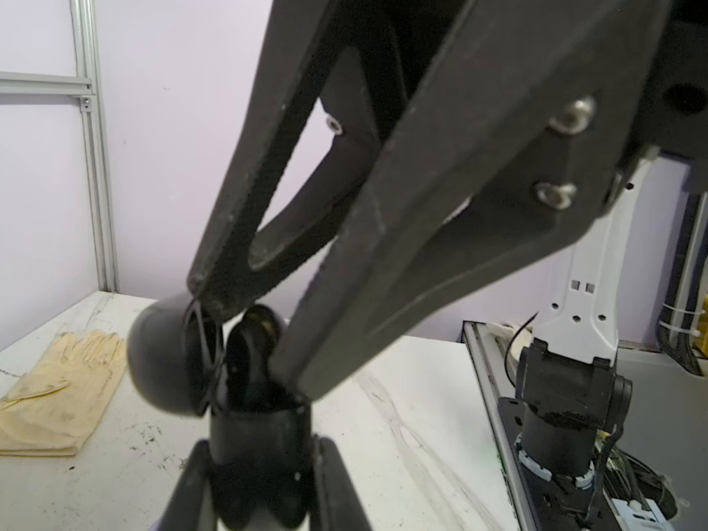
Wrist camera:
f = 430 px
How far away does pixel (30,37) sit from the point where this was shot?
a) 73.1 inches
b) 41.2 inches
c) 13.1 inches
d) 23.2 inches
d) 23.2 inches
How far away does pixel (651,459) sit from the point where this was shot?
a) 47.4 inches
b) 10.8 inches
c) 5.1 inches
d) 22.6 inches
d) 22.6 inches
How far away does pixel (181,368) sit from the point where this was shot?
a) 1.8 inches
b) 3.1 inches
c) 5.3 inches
b) 3.1 inches
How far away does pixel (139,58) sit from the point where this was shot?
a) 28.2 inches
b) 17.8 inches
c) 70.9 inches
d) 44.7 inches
a) 28.2 inches
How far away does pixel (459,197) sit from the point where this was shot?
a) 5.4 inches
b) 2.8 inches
b) 2.8 inches
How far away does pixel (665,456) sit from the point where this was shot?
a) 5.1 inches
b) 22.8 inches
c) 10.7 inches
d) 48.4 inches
b) 22.8 inches
